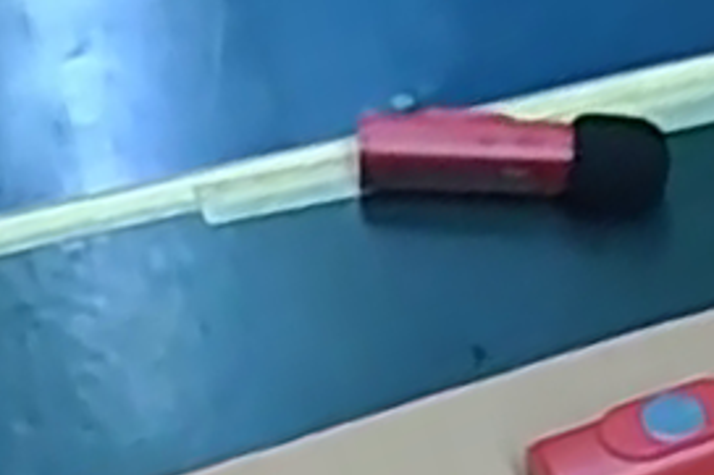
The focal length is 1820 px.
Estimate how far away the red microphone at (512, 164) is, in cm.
38.8
